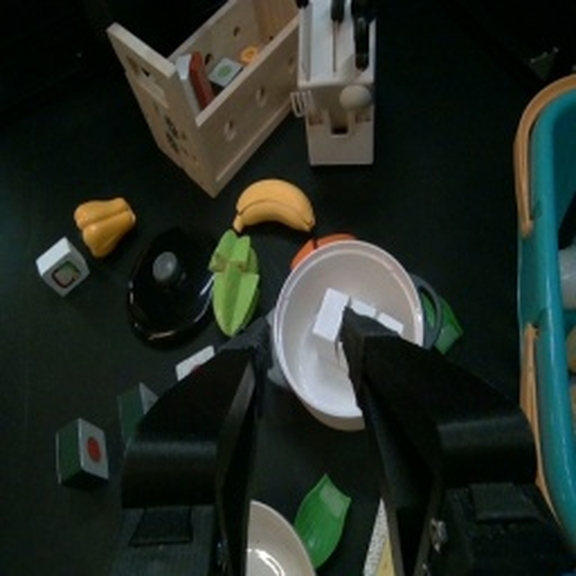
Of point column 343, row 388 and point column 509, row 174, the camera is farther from point column 509, row 174.
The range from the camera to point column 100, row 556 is 30cm.
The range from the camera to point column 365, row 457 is 30cm.
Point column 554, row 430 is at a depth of 18cm.
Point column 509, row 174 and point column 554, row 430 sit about 27cm from each other.
